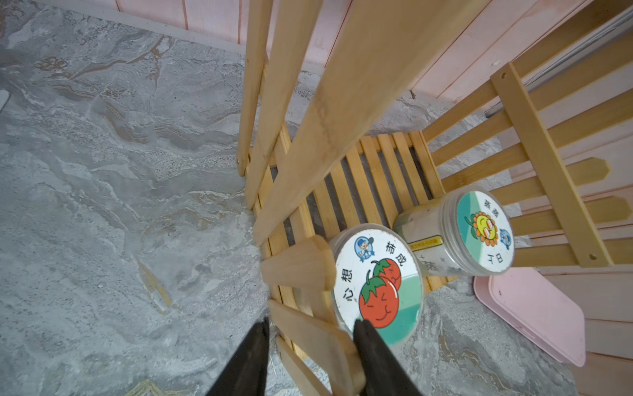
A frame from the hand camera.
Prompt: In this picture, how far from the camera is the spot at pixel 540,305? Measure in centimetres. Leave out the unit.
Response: 32.5

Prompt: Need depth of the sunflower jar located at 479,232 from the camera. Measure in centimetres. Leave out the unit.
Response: 20.6

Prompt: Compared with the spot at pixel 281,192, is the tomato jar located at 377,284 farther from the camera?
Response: Yes

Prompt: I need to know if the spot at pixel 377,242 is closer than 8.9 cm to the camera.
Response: No

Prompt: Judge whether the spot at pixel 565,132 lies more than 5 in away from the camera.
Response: Yes

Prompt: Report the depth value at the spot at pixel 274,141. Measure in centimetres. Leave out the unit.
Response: 13.3

